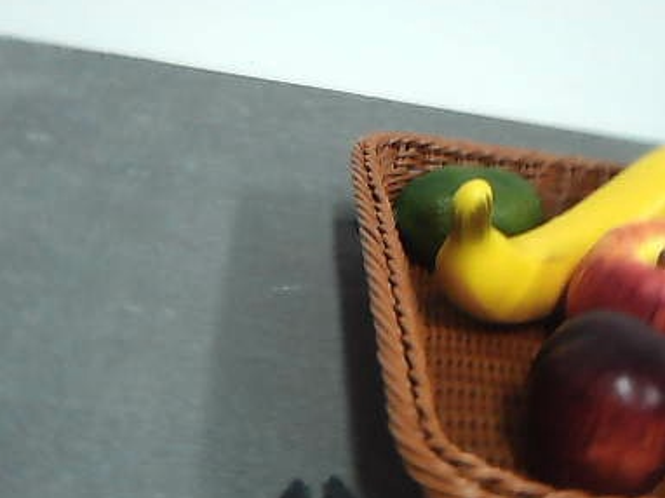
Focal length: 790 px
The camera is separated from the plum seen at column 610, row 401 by two hundred seventy millimetres.
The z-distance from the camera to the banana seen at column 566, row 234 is three hundred ninety millimetres.
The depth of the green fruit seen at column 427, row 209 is four hundred eleven millimetres.
